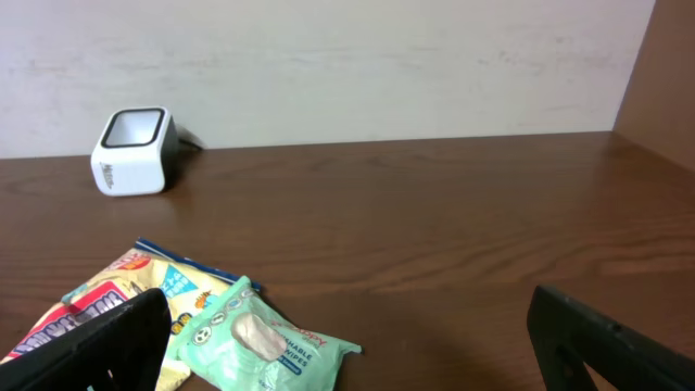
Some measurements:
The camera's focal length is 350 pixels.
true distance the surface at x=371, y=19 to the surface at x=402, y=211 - 29 centimetres
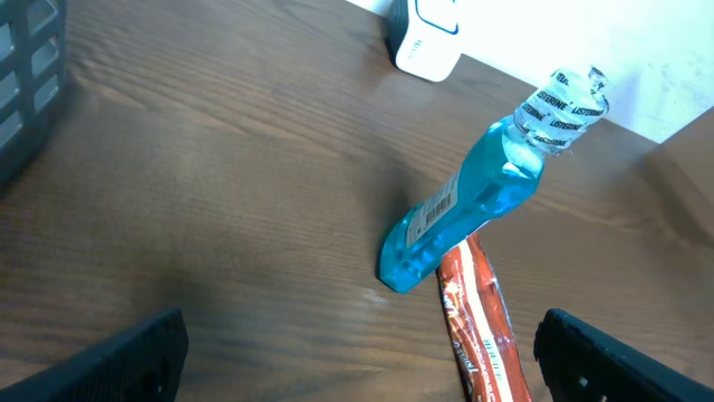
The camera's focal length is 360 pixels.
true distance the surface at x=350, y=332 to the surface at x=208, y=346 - 9 centimetres
